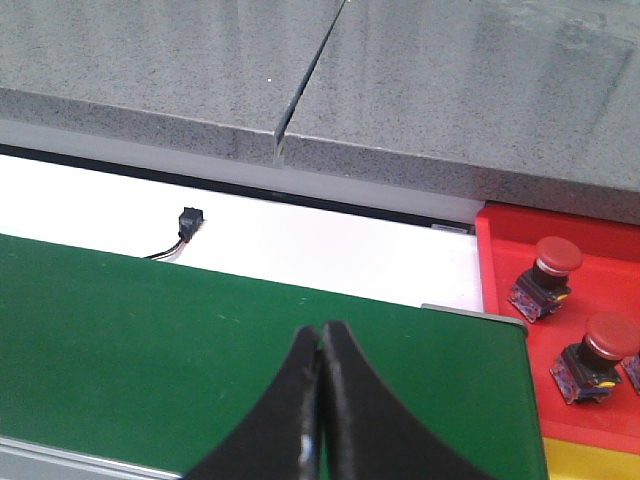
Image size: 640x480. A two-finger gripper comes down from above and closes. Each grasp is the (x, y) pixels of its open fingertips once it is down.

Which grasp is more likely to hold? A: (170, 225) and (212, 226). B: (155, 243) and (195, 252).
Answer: A

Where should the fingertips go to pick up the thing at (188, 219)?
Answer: [[171, 222], [209, 230]]

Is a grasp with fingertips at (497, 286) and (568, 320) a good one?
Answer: No

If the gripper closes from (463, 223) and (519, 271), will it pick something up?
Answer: No

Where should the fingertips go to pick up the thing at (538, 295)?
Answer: [[515, 259], [582, 292]]

